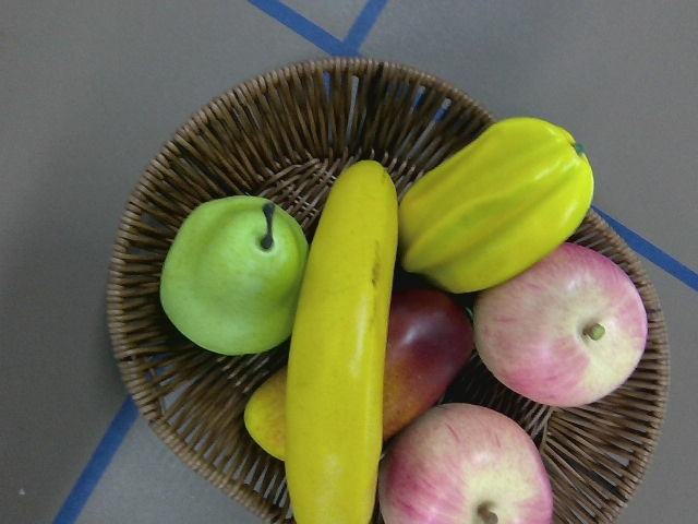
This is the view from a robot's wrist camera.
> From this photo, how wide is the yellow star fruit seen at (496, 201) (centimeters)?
5.9
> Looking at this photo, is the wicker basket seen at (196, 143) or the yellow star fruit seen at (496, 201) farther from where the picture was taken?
wicker basket
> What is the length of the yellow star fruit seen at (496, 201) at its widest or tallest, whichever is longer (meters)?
0.089
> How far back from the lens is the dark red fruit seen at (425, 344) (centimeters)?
22.8
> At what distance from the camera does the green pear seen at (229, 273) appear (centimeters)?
20.1
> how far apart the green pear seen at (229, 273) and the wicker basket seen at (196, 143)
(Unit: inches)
3.1
